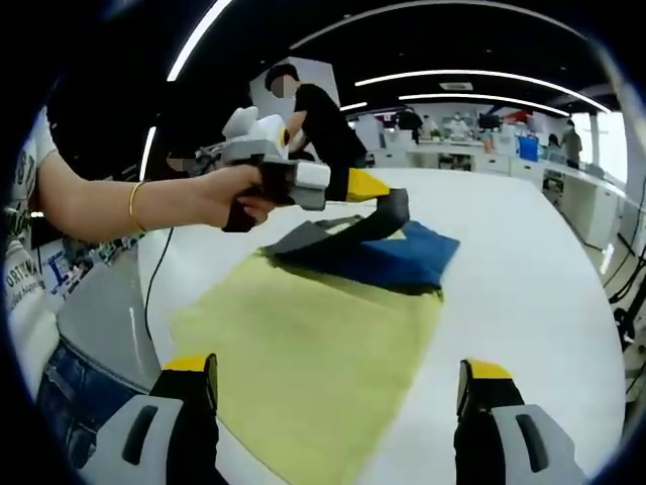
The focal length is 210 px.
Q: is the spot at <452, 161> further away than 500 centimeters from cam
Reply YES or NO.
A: NO
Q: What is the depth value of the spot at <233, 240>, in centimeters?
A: 53.3 centimeters
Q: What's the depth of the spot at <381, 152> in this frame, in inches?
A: 91.7 inches
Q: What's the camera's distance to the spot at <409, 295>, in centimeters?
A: 24.2 centimeters
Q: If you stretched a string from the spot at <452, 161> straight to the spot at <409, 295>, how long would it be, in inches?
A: 188.6 inches
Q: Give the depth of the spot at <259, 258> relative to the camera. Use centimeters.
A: 40.8 centimeters
